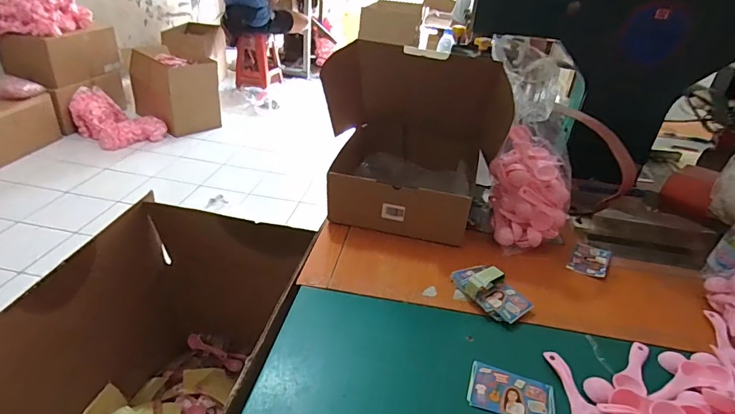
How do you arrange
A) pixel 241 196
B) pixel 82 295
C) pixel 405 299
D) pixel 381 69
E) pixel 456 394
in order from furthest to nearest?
pixel 241 196 → pixel 381 69 → pixel 82 295 → pixel 405 299 → pixel 456 394

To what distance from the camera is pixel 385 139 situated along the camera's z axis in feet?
3.152

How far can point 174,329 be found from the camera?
106.4 cm

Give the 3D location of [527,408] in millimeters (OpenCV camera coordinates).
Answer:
(186, 234, 491)

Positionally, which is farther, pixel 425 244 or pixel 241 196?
pixel 241 196

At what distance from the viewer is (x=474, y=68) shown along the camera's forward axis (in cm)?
86.4

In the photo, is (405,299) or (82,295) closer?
(405,299)

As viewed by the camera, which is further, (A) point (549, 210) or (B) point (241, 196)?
(B) point (241, 196)

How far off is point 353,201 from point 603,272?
442 mm

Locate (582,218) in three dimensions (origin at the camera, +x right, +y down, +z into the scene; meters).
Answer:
(0.435, 0.024, 0.854)

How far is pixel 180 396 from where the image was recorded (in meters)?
0.896

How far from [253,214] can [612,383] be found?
6.441 feet

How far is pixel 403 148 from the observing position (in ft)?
3.195

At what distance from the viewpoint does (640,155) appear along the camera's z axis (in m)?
1.030

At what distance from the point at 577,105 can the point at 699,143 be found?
1.767 ft

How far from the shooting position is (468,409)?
48.9cm

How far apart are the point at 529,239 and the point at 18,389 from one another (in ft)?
2.770

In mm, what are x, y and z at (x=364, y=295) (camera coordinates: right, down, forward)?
(-4, 132, 637)

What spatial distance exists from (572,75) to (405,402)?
3.001ft

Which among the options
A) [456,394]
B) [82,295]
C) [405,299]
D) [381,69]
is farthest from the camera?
[381,69]

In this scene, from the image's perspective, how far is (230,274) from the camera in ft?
3.722

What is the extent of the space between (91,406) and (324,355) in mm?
542

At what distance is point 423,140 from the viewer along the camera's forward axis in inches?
37.92
